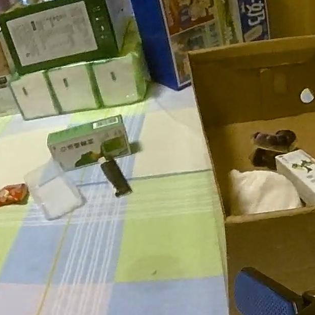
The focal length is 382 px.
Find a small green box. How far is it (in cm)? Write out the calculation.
Location: (89, 143)
Opposite edges: (51, 154), (127, 133)
Span in the image = sqrt((127 - 51)^2 + (154 - 133)^2) = 79 px
True span: about 11.8 cm
Distance = focal length * true span / span in the image = 382 * 11.8 / 79 = 57.1 cm
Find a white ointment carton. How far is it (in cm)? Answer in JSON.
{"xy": [313, 178], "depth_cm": 37.6}
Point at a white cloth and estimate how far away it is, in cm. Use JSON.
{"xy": [262, 192], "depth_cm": 37.9}
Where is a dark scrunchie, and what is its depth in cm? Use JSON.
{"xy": [273, 139], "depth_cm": 45.4}
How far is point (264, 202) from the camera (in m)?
0.374
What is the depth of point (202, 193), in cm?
47.7
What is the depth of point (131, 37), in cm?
73.0
